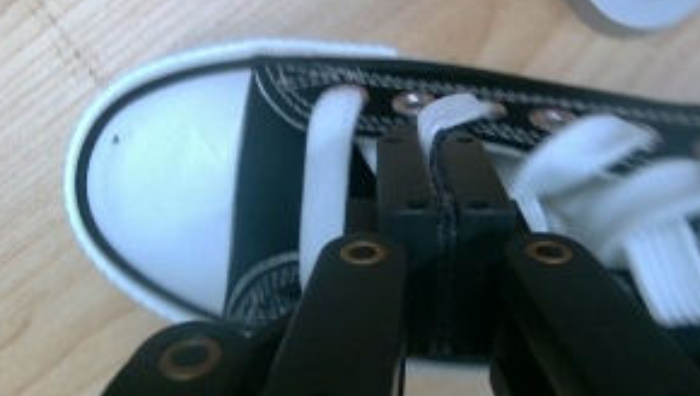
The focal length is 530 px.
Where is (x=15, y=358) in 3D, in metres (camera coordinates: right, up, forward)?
(-0.108, -0.052, 0.179)

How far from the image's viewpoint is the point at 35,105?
0.175m

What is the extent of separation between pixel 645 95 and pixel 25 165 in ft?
0.663

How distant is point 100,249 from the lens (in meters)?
0.176

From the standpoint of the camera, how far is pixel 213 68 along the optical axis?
0.555 ft

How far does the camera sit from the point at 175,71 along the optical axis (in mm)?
171

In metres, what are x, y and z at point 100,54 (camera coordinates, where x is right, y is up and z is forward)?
(-0.080, 0.046, 0.173)

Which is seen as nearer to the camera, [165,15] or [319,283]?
[319,283]

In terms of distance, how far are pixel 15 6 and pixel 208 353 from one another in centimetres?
16.5

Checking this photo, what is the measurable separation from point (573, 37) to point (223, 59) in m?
0.112

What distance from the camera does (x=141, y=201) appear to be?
0.572 feet

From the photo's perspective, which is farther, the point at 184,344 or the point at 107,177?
the point at 107,177

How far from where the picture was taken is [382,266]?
75 mm

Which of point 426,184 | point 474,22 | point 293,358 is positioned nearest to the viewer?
point 293,358

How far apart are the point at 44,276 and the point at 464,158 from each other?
0.147 metres

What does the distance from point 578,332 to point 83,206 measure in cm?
16.2

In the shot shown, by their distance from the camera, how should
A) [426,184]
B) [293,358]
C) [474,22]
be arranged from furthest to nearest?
[474,22]
[426,184]
[293,358]

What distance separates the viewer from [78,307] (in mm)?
177

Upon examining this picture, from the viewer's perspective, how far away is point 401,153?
0.106m

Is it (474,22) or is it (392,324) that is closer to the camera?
(392,324)

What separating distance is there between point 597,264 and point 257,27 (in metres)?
0.133

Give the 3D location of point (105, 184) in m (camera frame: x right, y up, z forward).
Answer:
(-0.079, 0.004, 0.175)

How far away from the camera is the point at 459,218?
8.3 centimetres
